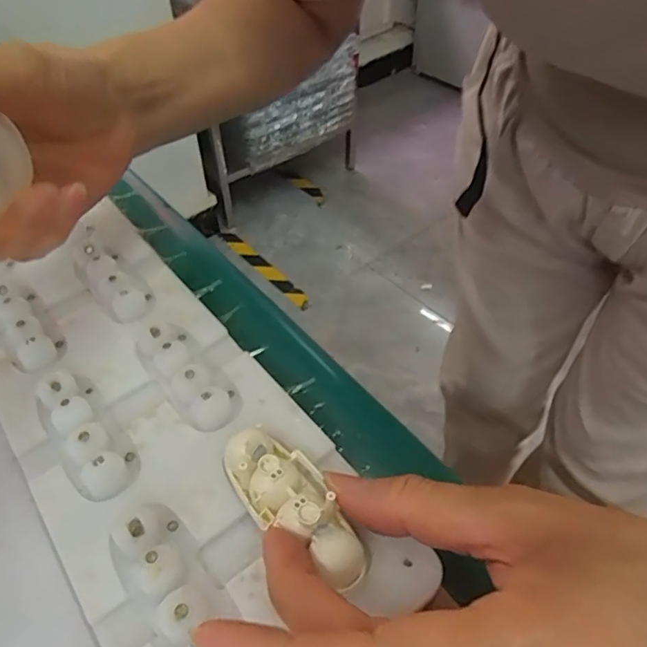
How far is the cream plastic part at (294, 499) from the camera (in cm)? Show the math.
Endpoints: (232, 436), (361, 579)
Actual size ≈ 6.3 cm
Apparent size = √((361 - 232)² + (579 - 436)²) = 193 px
Focal length ≈ 540 px
Depth = focal length · actual size / apparent size = 540 · 6.3 / 193 = 17.6 cm
